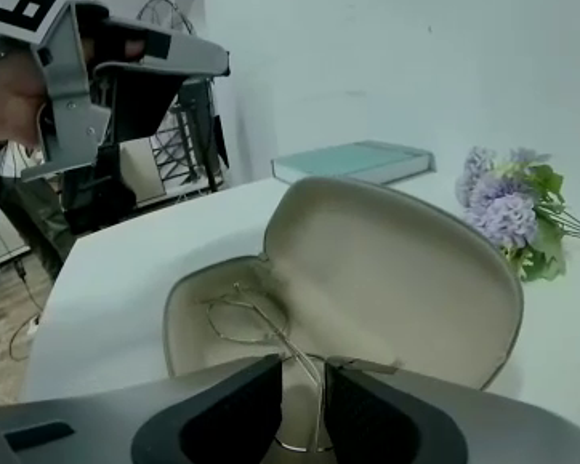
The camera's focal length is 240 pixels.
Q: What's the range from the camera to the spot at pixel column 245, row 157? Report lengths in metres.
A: Approx. 1.396 metres.
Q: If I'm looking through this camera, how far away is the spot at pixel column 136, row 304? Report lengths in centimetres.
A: Approx. 19.6 centimetres.
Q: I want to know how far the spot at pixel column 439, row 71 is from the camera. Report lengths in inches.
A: Approx. 12.6 inches.
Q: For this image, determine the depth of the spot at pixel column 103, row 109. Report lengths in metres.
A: Approx. 0.139 metres.
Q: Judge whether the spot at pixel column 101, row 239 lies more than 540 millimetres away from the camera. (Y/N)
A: N.
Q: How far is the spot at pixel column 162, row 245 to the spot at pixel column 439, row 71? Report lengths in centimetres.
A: Approx. 49.4 centimetres.
